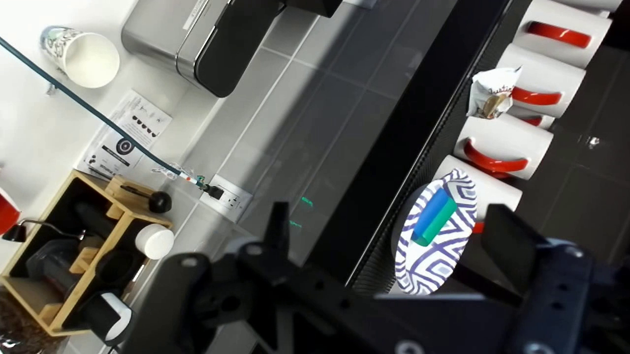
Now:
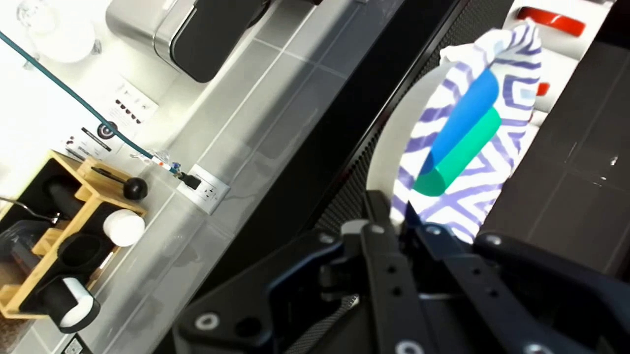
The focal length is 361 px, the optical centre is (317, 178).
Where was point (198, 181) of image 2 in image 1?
[221, 191]
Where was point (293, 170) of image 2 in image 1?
[354, 195]
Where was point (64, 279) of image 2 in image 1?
[102, 295]
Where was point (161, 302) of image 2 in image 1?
hidden
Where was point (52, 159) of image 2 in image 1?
[76, 179]
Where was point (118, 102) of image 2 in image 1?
[135, 118]
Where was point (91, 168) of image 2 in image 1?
[120, 187]
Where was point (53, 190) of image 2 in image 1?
[80, 208]
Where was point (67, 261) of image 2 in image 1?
[105, 277]
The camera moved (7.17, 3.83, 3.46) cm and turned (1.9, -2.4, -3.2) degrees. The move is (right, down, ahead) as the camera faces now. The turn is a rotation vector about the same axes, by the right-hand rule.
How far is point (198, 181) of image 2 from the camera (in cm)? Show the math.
Same point in image 1: (221, 191)
Lens distortion: small
Without the rotation = (221, 191) rotated by (-1.9, 2.4, 3.2) degrees = (236, 198)
Parallax in x = 236 - 198 = 38 px
Pixels from centre = 236 - 317 = -81 px
Depth = (focal length * move right - pixels from centre * move ahead) / parallax = (361 * 7.17 - (-81) * 3.46) / 38 = (2588.37 - (-280.26)) / 38 = 2868.63 / 38 = 75.5 cm
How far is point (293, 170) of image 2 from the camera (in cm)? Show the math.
Same point in image 1: (354, 195)
Lens distortion: small
Without the rotation = (354, 195) rotated by (-1.9, 2.4, 3.2) degrees = (368, 210)
Parallax in x = 368 - 293 = 75 px
Pixels from centre = 368 - 317 = 51 px
Depth = (focal length * move right - pixels from centre * move ahead) / parallax = (361 * 7.17 - 51 * 3.46) / 75 = (2588.37 - 176.46) / 75 = 2411.91 / 75 = 32.2 cm
